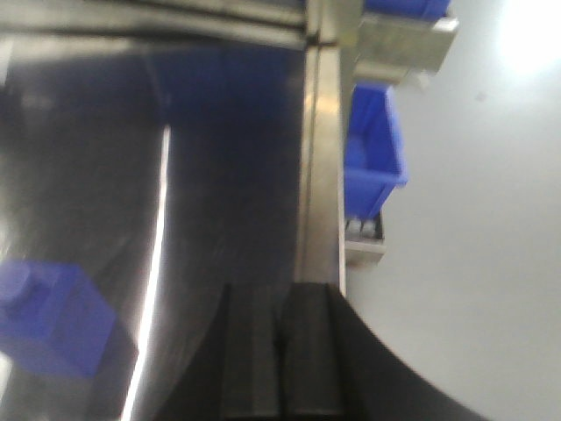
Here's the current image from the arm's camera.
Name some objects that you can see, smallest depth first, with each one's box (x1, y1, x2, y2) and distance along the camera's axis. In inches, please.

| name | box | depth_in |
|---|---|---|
| blue plastic bin | [0, 261, 116, 376] | 9.7 |
| blue plastic bin | [344, 84, 408, 219] | 44.4 |

